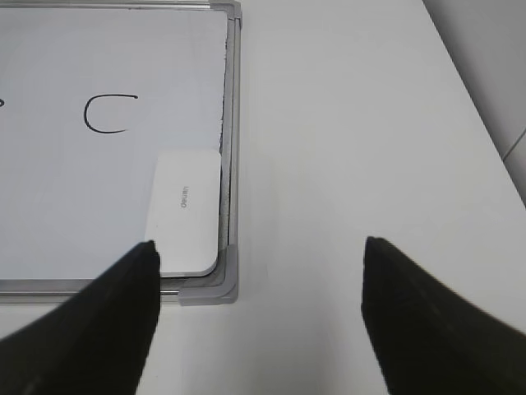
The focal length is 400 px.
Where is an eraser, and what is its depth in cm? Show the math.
Position in the image: (184, 210)
Endpoints: (148, 211), (217, 214)
Apparent size = √((217 − 148)² + (214 − 211)²) = 69 px
True size ≈ 6.0 cm
Depth = focal length × true size ÷ apparent size = 400 × 6.0 ÷ 69 = 34.8 cm
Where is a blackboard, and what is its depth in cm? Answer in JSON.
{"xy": [50, 206], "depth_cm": 38.1}
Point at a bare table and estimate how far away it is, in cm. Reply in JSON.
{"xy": [346, 123], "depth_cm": 47.0}
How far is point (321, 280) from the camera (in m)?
0.353
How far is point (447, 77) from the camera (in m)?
0.525
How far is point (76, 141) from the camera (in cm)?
43.0
